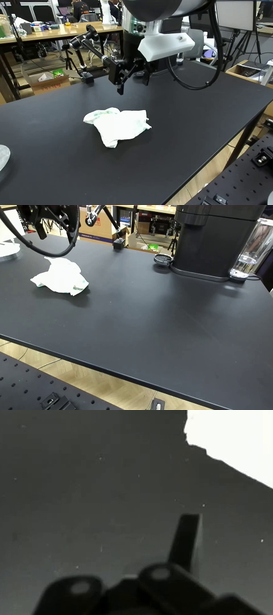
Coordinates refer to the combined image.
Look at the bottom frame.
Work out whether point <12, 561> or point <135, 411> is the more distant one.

point <12, 561>

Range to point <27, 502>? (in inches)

roughly 14.3 inches

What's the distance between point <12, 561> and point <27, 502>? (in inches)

roughly 2.4 inches

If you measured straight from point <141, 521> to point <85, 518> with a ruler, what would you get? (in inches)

roughly 1.7 inches

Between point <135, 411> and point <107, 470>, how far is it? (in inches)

roughly 2.0 inches

